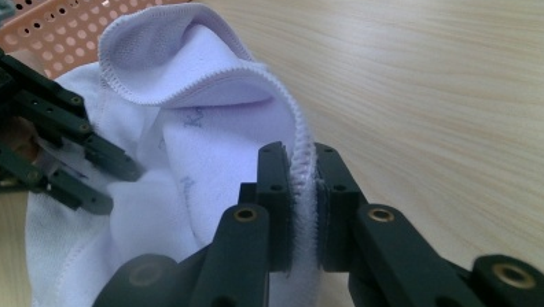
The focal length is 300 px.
So how far away from us is the garment @ (184, 73) in this picture in cm? No need to be exact. Tell me briefly.
Close to 16 cm.
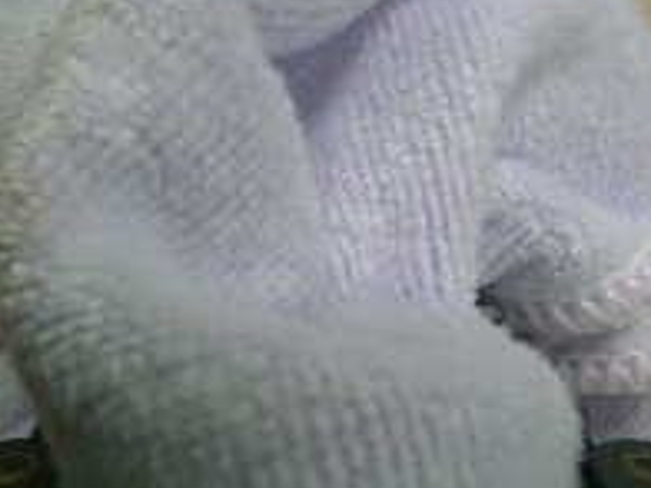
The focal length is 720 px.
So how far away from us is pixel (479, 51) in this picture in cm? No need to be exact. Tell me briefly.
Close to 8 cm.
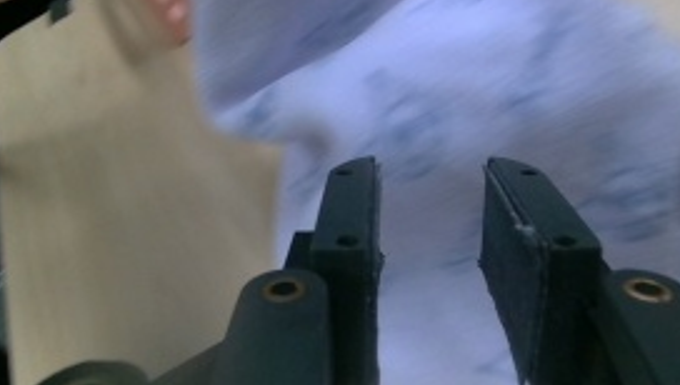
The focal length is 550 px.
So how far away from us is pixel (28, 373) in this picture in cm? No need to be exact. Tell me briefly.
Close to 25 cm.
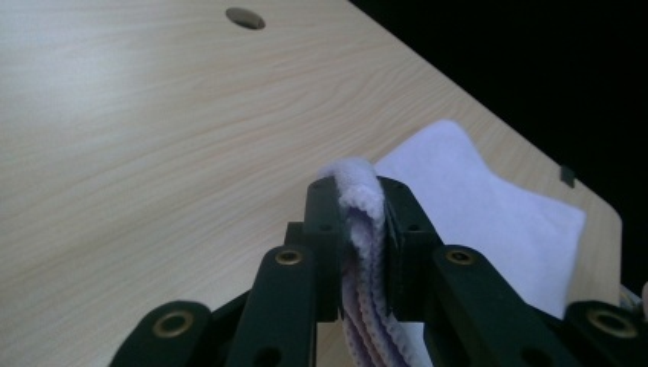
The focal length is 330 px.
So how far away from us is the towel @ (497, 207) in this picture in cm? No need to be exact. Tell me briefly.
Close to 34 cm.
